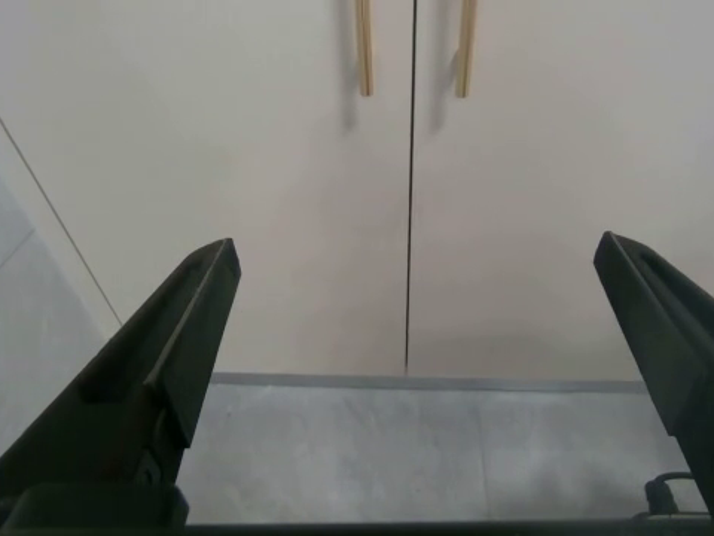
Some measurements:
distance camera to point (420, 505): 0.67 m.
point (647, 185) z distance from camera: 0.45 m.
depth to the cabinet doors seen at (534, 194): 0.46 m.
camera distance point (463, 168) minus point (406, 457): -0.26 m.
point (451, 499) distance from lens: 0.67 m.
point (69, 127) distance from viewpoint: 0.45 m.
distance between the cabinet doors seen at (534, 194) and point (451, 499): 0.45 m.
